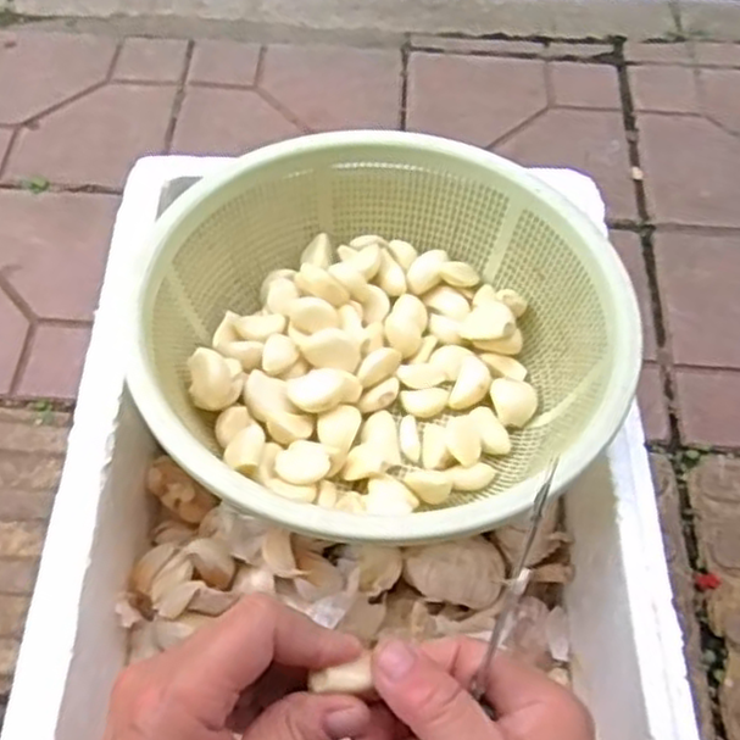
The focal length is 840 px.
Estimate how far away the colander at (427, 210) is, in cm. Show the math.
Opposite edges: (127, 336), (641, 336)
True span ~ 28.0 cm
Span in pixels = 641 - 127 = 514 px
Depth = focal length * true span / span in pixels = 840 * 28.0 / 514 = 45.8 cm
